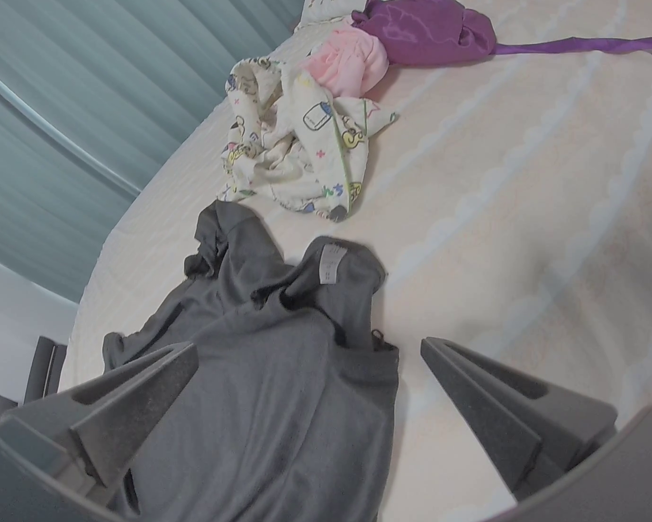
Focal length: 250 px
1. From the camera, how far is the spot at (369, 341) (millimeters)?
~161 mm
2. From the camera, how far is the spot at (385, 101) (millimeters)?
~266 mm
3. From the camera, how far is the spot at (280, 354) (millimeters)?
~191 mm
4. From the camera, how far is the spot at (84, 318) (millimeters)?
~700 mm
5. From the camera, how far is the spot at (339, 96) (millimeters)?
~242 mm
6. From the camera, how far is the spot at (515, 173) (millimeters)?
~150 mm
